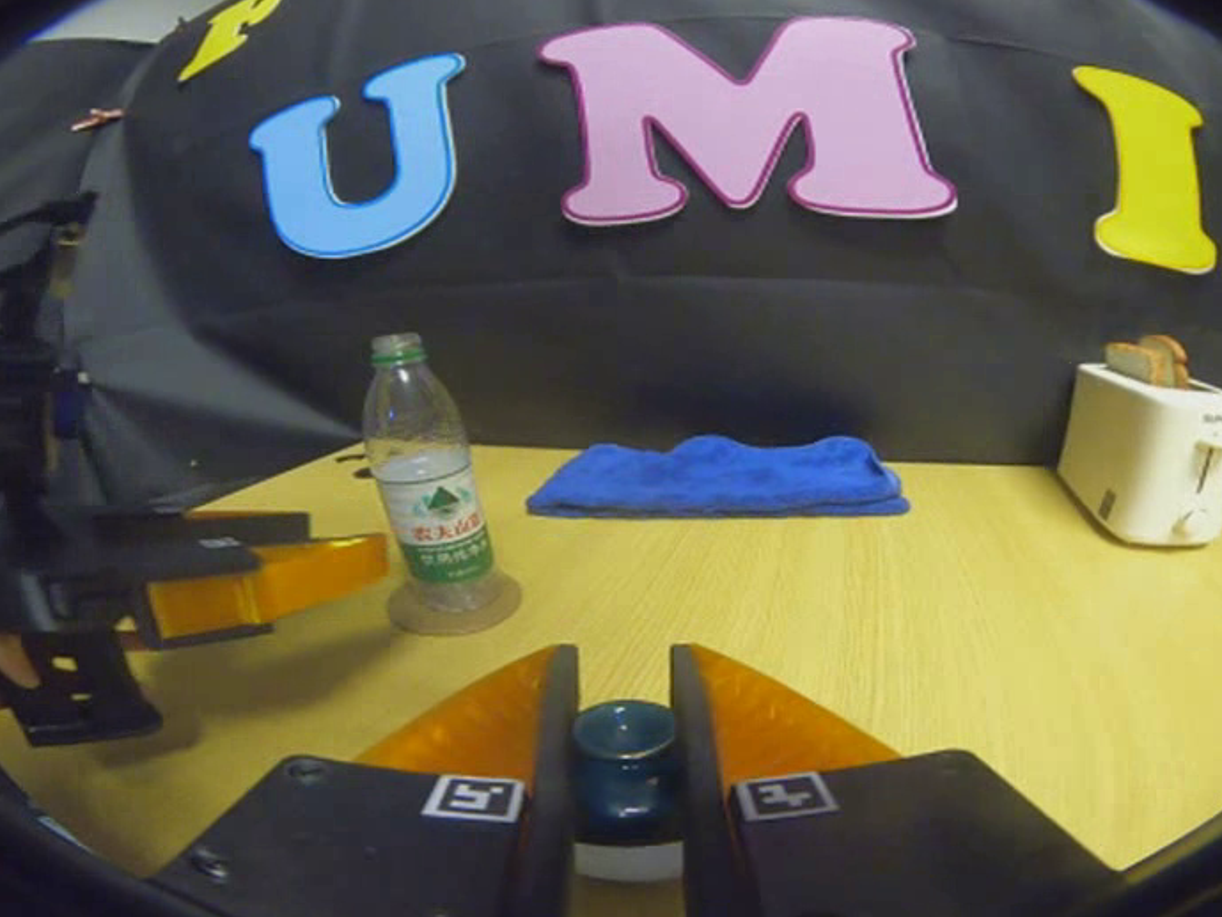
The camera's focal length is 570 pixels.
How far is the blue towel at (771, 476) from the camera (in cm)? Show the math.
Actual size ≈ 35.8 cm
Edges: (550, 478), (892, 475)
Apparent size = √((892 - 550)² + (478 - 475)²) = 342 px
Distance = focal length · actual size / apparent size = 570 · 35.8 / 342 = 59.7 cm
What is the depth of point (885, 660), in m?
0.299
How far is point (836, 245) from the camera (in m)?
0.497
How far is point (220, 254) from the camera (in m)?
0.692
